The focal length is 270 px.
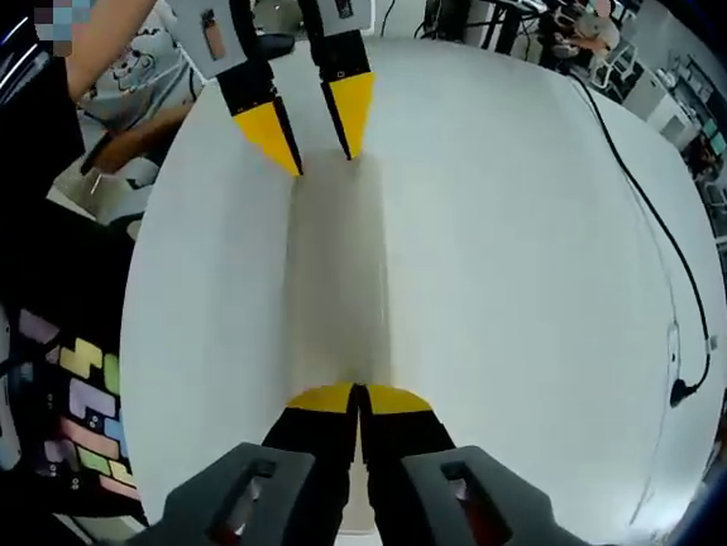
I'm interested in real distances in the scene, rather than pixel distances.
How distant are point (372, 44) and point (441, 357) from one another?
377mm

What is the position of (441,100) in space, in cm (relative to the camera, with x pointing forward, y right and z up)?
(22.1, 8.0, 17.5)

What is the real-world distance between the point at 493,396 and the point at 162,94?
2.561 feet

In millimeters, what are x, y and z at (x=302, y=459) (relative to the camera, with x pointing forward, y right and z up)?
(54, -15, -48)

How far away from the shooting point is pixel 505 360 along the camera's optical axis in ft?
0.496

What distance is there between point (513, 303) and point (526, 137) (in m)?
0.179

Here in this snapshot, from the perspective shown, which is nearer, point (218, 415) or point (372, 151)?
point (218, 415)

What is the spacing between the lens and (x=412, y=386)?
14.9 cm

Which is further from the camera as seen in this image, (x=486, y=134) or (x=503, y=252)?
(x=486, y=134)

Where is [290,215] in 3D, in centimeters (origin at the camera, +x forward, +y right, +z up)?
(18.0, -5.2, 4.0)

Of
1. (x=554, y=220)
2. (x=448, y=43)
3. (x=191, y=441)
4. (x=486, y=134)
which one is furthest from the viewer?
(x=448, y=43)

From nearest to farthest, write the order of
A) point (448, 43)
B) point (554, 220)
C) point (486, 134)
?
point (554, 220) < point (486, 134) < point (448, 43)

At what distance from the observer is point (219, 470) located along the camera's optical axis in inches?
1.82

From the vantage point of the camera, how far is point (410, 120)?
0.210m

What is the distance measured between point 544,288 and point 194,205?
28.7 cm

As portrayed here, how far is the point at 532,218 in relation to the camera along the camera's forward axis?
0.594 feet

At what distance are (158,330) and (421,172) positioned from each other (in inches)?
9.44

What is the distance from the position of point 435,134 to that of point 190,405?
29.2 cm

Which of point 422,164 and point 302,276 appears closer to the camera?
point 302,276

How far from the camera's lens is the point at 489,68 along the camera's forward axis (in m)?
0.250

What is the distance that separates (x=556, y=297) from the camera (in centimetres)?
16.2

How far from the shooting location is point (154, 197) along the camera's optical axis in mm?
193

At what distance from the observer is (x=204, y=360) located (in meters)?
0.152
